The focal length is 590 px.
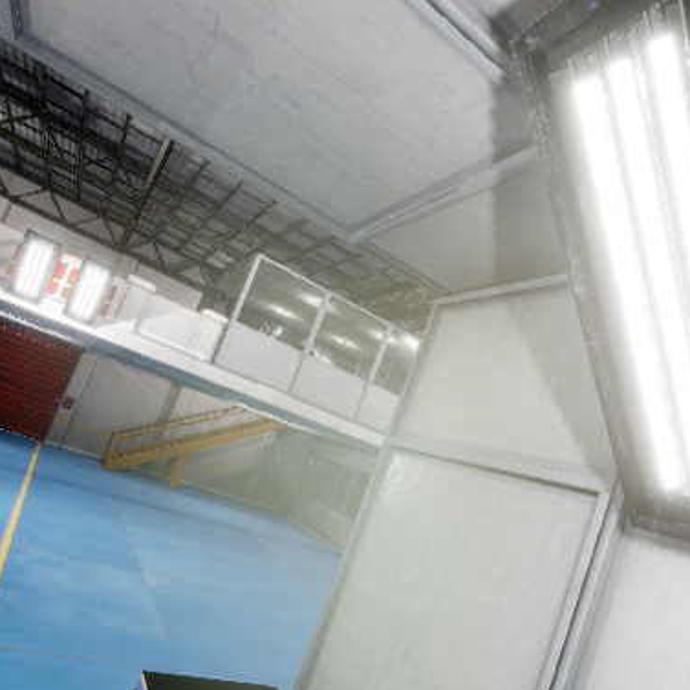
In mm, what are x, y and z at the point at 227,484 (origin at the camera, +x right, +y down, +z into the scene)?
(-5160, 6442, 26957)

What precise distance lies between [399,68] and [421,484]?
2.18 meters

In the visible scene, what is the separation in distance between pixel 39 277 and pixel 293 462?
55.6 feet

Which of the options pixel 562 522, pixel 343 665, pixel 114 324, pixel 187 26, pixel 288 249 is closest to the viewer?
pixel 562 522

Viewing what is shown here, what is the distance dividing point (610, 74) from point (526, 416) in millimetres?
1710

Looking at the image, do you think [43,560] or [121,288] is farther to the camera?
[121,288]

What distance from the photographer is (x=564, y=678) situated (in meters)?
1.95

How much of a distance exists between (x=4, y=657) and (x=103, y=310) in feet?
30.2

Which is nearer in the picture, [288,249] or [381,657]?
[381,657]

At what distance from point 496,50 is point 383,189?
1292 mm

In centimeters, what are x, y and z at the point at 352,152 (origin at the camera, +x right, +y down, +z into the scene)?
(6, -88, 296)

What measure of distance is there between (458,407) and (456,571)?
1014mm

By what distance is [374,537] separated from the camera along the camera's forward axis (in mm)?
3656

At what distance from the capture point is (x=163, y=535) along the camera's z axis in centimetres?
1410

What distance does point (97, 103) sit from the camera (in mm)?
16327

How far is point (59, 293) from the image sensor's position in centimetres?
1385

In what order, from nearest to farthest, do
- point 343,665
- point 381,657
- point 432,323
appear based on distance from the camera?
point 381,657
point 343,665
point 432,323

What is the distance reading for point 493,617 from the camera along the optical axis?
2463 mm

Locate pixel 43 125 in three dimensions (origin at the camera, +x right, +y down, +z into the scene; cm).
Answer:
(-820, -589, 1909)

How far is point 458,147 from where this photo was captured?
255cm

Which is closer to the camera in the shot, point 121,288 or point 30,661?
point 30,661

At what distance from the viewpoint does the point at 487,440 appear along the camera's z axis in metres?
3.07

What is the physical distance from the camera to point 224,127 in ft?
10.8
